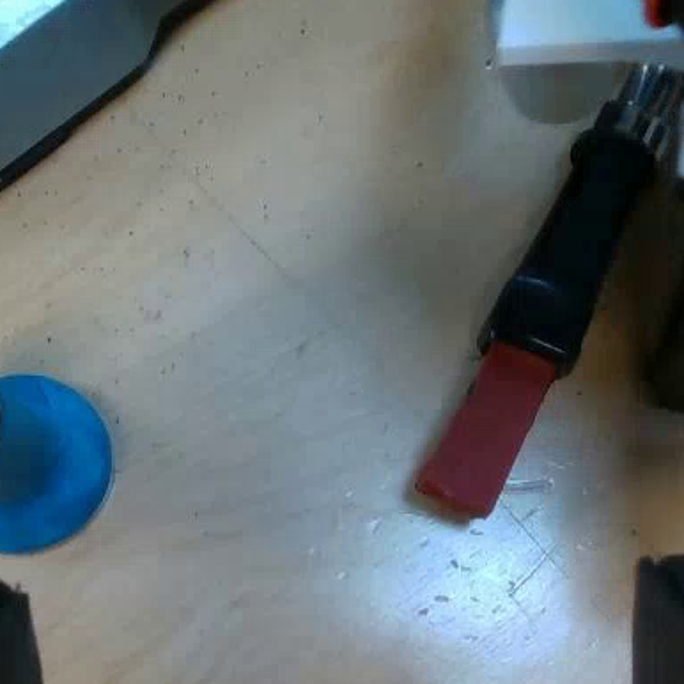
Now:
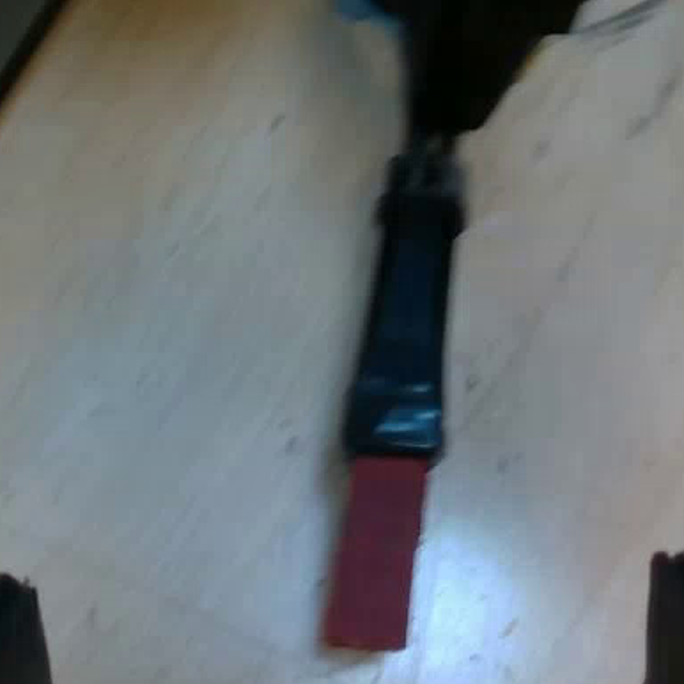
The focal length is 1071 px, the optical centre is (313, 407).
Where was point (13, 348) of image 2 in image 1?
[322, 86]
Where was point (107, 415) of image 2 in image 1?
[382, 180]
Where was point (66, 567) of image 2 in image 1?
[295, 298]
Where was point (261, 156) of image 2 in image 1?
hidden
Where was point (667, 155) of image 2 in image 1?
out of view
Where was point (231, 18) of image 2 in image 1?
out of view
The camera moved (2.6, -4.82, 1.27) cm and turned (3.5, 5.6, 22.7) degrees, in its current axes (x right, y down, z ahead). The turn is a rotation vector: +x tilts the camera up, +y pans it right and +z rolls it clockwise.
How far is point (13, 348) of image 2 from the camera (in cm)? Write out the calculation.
Match in image 1: (322, 86)
Lens distortion: small
With the camera's turn undone = (322, 86) rotated by (-3.5, -5.6, -22.7) degrees = (109, 193)
Disparity in y = 193 - 348 = -155 px
Pixels from centre = 193 - 407 = -214 px
Depth = (focal length * move down - pixels from centre * move ahead) / disparity = (1071 * (-4.82) - (-214) * 1.27) / (-155) = (-5162.22 - (-271.78)) / (-155) = -4890.44 / (-155) = 31.6 cm
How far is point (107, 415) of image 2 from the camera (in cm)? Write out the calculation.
Match in image 1: (382, 180)
Lens distortion: small
With the camera's turn undone = (382, 180) rotated by (-3.5, -5.6, -22.7) degrees = (200, 257)
Disparity in y = 257 - 415 = -158 px
Pixels from centre = 257 - 407 = -150 px
Depth = (focal length * move down - pixels from centre * move ahead) / disparity = (1071 * (-4.82) - (-150) * 1.27) / (-158) = (-5162.22 - (-190.5)) / (-158) = -4971.72 / (-158) = 31.5 cm
